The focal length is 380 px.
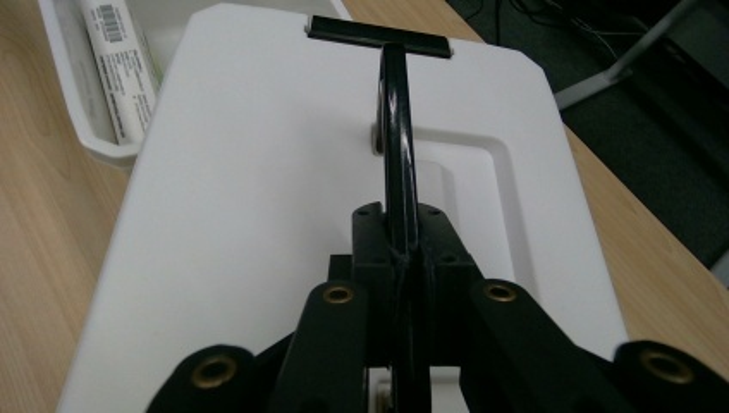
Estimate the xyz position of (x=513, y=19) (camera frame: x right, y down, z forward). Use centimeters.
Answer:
(61.2, -76.4, 152.3)

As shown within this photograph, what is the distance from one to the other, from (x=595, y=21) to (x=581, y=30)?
6.2 cm

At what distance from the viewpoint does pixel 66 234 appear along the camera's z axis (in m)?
0.290

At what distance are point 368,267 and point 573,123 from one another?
4.935ft

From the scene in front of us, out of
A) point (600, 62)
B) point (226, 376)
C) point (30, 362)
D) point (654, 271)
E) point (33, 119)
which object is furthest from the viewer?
point (600, 62)

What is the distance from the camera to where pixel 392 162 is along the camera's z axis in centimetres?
9.6

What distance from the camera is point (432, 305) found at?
76 mm

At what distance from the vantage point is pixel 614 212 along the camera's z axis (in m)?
0.405

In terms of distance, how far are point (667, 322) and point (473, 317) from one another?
41.3 centimetres

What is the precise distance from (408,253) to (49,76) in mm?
418

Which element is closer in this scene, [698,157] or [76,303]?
[76,303]

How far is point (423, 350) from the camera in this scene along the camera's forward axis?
80 mm

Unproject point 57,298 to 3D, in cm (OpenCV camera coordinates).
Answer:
(-22.5, 6.8, 27.2)

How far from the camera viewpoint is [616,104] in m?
1.423

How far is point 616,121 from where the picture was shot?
138.5 cm

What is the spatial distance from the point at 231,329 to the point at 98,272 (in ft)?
0.731

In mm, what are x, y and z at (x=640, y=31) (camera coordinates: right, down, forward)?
(1121, -706, 1503)

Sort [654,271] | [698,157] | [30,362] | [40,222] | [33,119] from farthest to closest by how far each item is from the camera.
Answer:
[698,157] > [654,271] > [33,119] > [40,222] > [30,362]

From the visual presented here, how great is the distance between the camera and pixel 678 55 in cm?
147.3

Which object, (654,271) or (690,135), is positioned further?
(690,135)

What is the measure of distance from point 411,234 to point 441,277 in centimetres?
1.7

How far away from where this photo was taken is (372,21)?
45.5 centimetres

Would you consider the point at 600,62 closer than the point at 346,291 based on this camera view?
No
